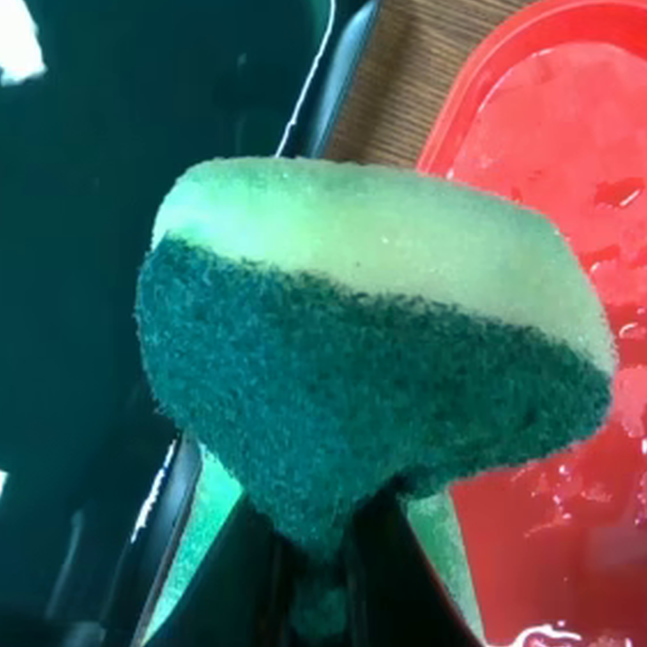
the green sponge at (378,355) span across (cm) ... 4.8
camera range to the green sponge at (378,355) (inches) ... 2.9
